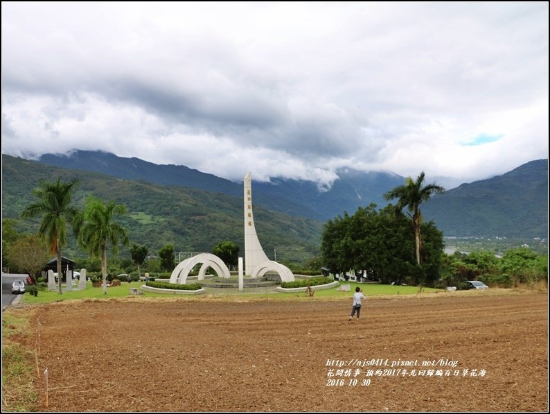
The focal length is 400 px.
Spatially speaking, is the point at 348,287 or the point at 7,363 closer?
the point at 7,363

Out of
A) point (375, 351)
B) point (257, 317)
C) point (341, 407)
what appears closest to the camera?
point (341, 407)

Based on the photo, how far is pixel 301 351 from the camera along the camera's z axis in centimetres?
997

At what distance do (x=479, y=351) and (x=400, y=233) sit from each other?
23.9 meters

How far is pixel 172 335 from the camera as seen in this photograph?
1232cm

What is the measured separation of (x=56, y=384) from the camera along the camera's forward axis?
25.1 feet

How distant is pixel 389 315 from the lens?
15.4 metres

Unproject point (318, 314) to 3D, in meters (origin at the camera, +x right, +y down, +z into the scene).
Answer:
(1.74, 4.25, 15.96)

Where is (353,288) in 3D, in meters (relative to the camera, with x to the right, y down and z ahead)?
(5.54, 5.76, 28.42)

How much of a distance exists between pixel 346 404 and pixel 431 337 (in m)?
5.82

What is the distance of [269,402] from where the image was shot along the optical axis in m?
6.50

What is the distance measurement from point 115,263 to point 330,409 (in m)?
58.0

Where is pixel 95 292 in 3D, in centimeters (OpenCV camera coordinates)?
(-1196, 571, 2683)

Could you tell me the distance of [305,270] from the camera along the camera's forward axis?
3747 centimetres

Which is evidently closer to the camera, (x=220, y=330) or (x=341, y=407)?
(x=341, y=407)

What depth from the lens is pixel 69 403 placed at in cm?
668

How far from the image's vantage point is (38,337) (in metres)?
11.0

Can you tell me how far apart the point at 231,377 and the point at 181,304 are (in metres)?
13.2

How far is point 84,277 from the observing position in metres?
30.4

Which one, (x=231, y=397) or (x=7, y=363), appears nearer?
(x=231, y=397)

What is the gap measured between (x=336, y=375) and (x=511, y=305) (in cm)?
1359

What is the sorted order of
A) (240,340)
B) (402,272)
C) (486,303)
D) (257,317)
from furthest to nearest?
1. (402,272)
2. (486,303)
3. (257,317)
4. (240,340)

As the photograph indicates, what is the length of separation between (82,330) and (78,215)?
52.2 ft
